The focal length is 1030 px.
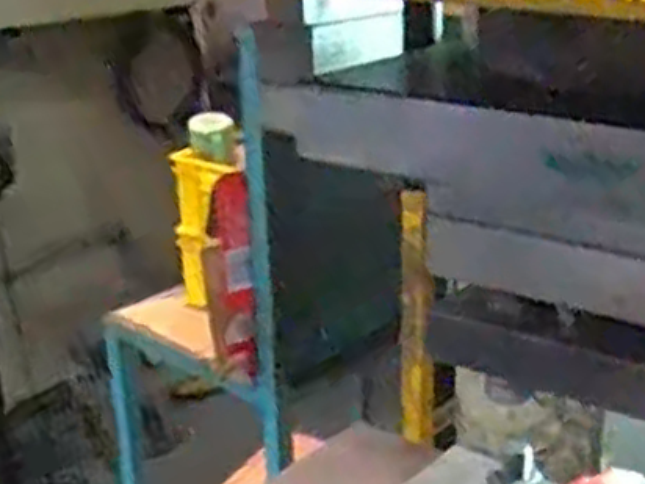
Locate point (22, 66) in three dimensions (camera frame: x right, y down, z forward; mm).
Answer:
(-740, -434, 2652)

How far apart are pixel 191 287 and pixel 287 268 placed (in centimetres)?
31.0

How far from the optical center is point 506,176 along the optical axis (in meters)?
0.338

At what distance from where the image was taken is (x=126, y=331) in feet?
5.359

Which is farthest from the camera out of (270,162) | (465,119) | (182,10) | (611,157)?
(182,10)

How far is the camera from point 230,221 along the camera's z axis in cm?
134.3

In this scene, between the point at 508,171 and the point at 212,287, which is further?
the point at 212,287

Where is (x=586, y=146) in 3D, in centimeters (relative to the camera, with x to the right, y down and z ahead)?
(7.9, -2.9, 30.4)

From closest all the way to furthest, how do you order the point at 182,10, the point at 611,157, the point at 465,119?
the point at 611,157, the point at 465,119, the point at 182,10

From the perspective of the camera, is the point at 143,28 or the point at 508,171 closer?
the point at 508,171

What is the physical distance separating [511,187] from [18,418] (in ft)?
8.338

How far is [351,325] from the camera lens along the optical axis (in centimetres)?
141.3

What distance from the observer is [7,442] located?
9.100 feet

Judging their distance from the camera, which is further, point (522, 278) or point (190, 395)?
point (190, 395)

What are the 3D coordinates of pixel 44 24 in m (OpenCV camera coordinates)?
(-0.656, -0.516, 2.537)

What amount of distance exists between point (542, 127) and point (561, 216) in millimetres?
35

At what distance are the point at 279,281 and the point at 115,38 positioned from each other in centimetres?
158.0

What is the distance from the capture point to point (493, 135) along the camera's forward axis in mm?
329

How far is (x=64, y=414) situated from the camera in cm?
278.1

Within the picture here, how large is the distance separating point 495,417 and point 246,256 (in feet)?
1.489

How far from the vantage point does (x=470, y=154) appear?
1.115 feet

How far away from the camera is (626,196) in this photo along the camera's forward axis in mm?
304
